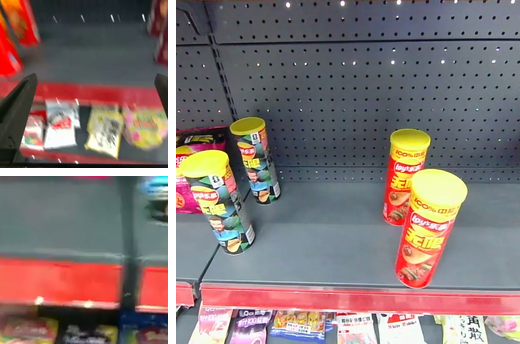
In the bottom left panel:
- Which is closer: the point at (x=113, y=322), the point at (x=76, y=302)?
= point at (x=76, y=302)
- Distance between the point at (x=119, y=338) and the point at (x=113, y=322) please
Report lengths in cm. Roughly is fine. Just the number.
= 5
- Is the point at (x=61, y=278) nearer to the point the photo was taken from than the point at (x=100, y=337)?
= Yes
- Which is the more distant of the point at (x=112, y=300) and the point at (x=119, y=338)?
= point at (x=119, y=338)
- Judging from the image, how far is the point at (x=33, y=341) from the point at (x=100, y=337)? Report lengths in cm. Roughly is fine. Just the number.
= 14
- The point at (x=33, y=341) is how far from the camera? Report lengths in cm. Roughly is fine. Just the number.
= 71
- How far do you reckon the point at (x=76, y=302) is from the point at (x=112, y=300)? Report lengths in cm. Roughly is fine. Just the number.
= 3
